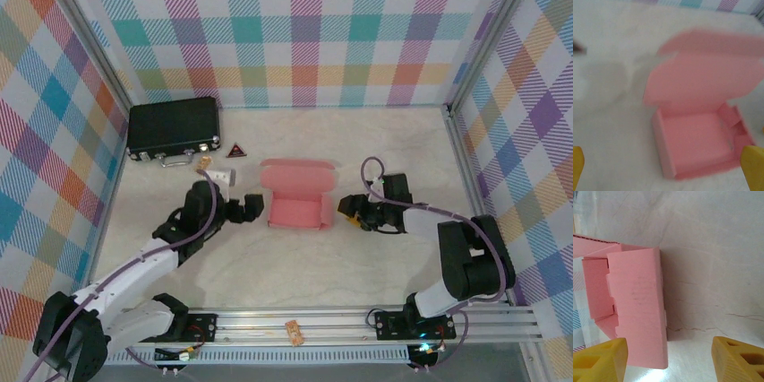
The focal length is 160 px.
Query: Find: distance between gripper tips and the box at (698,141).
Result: About 21.6 centimeters.
